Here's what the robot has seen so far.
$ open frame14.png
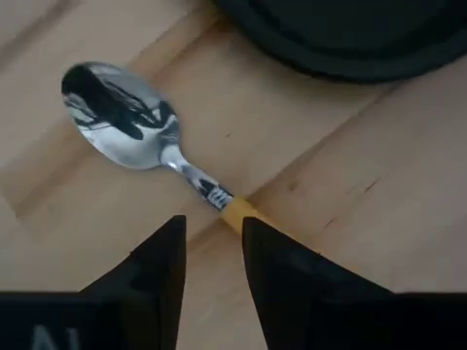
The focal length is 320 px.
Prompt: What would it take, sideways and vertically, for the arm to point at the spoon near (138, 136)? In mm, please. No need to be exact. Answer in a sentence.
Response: Translate 37 millimetres to the left and 19 millimetres up.

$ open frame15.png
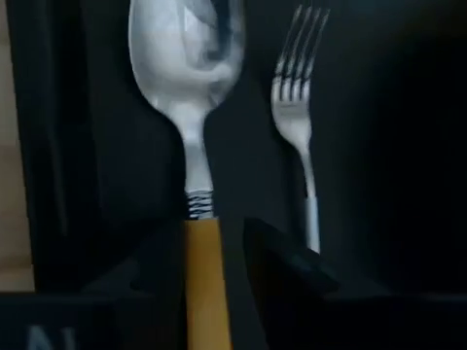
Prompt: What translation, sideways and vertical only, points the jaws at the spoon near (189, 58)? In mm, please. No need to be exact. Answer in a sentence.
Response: Shift 10 millimetres to the left and 57 millimetres up.

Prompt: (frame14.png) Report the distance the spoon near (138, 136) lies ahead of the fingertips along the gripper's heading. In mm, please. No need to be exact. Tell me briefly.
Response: Roughly 65 millimetres ahead of the tips.

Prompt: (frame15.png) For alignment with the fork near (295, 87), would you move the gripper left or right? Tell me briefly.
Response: Right, judging by the image.

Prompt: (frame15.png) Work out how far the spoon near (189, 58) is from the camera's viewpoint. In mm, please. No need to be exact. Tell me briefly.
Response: 113 millimetres.

